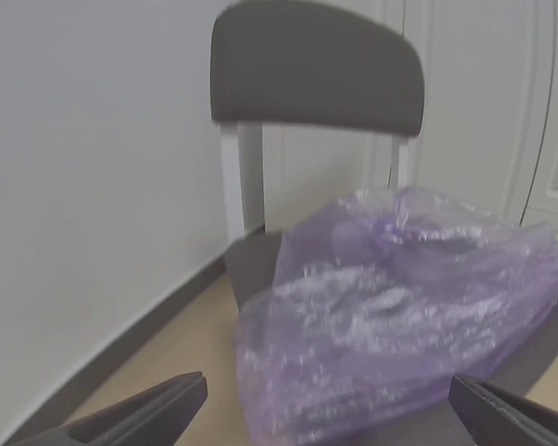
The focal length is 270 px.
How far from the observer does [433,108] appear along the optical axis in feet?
1.95

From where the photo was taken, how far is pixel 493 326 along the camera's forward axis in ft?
0.47

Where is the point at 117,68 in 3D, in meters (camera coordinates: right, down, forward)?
(-0.405, -0.380, 0.580)

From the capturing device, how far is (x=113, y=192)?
25.22 inches

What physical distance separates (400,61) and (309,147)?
39.3 cm

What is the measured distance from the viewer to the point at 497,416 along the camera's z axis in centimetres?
4.7

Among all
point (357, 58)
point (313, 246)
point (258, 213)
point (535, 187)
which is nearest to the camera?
point (313, 246)

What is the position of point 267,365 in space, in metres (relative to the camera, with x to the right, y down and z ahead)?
(-0.008, 0.076, 0.134)

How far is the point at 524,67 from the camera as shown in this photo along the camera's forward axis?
17.54 inches

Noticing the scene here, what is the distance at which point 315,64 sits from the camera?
368 mm

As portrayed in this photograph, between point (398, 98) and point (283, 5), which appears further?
point (398, 98)

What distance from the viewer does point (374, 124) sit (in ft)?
1.43

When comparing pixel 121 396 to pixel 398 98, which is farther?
pixel 121 396

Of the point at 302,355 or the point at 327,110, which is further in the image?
the point at 327,110

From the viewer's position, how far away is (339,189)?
782 millimetres

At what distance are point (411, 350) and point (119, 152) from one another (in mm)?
744

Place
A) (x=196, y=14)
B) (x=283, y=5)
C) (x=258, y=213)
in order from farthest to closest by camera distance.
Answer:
1. (x=258, y=213)
2. (x=196, y=14)
3. (x=283, y=5)

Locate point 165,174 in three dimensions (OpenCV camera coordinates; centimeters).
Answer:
(-34.0, -14.6, 79.0)

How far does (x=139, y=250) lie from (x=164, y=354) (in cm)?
30.6

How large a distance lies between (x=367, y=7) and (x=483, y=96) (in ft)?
1.24

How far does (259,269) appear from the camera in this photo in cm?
32.5

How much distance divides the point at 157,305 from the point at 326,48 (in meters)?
0.81

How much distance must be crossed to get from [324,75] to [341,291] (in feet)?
1.10
